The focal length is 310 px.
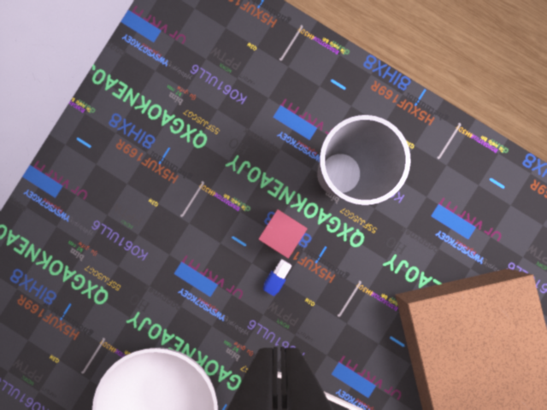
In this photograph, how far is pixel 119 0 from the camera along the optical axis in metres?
0.31

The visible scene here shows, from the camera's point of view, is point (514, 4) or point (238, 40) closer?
point (238, 40)

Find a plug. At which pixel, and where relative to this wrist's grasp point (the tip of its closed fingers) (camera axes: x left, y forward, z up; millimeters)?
[277, 278], offset (-2, 201, -22)

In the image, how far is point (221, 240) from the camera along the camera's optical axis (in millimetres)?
319

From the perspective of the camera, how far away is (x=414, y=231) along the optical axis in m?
0.32

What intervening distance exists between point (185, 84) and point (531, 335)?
16.08 inches

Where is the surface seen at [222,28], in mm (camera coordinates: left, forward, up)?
(53, 322, 183)

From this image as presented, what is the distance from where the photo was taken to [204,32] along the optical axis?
32.2 centimetres

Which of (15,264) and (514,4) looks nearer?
(15,264)

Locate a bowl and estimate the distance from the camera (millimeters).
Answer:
(155, 383), 315 millimeters

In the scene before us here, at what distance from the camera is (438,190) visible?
0.32m

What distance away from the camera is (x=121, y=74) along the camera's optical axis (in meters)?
0.32

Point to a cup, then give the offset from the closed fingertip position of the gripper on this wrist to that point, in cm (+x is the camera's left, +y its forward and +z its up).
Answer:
(363, 161), offset (-8.5, 19.2, 9.2)

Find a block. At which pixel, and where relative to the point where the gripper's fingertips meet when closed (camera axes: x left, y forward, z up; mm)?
(283, 233), offset (-7, 181, 24)

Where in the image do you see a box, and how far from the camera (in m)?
[478, 342], 0.284 m

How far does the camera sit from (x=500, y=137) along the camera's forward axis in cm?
31.7

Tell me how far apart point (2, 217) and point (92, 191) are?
97 mm

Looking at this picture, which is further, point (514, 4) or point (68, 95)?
point (514, 4)

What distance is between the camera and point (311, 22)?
32.1 centimetres

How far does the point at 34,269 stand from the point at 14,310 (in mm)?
47

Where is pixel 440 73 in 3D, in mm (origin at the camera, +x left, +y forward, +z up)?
(-577, 1072, 453)

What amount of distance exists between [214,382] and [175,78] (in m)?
0.32
